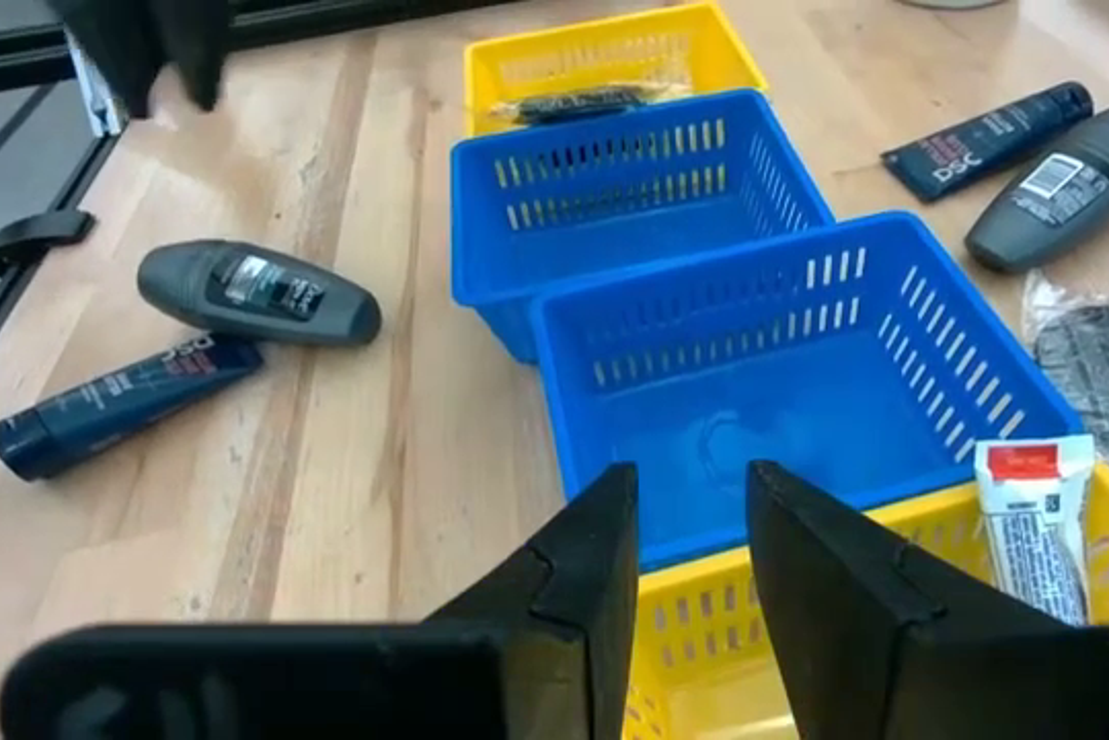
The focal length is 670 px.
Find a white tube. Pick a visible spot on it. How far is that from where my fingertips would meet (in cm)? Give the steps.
Where the fingertips would meet: at (689, 486), depth ≈ 10.9 cm
White tube: at (1034, 539), depth ≈ 17.2 cm
Forward = object depth − fingertip depth = 17.2 − 10.9 = 6.3 cm
Right of the fingertips ≈ 9.6 cm
Down from the fingertips ≈ 2.5 cm
Total distance = √(forward² + right² + down²) = √(6.3² + 9.6² + 2.5²) = 11.8 cm
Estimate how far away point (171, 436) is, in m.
0.298
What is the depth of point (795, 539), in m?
0.081
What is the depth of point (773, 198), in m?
0.309
